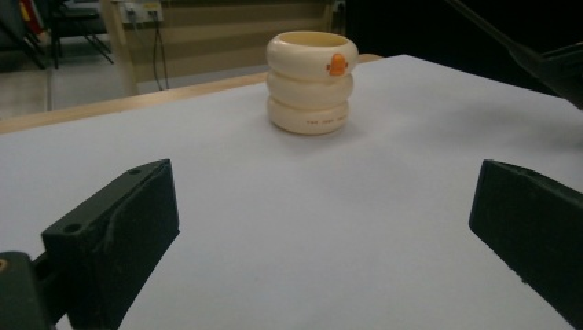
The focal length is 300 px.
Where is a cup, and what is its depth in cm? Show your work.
Position in the image: (312, 81)
Edges: (267, 82), (352, 82)
Span in pixels = 352 - 267 = 85 px
True span ≈ 9.6 cm
Depth = focal length · true span / span in pixels = 300 · 9.6 / 85 = 33.9 cm
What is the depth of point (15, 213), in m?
0.23
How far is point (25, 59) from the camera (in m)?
2.82
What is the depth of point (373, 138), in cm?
35.5
